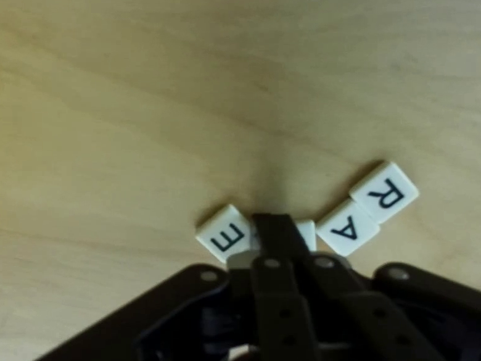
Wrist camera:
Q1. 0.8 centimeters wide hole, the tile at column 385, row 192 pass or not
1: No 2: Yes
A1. 1

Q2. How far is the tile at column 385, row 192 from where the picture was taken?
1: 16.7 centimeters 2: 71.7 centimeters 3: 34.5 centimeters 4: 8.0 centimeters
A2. 1

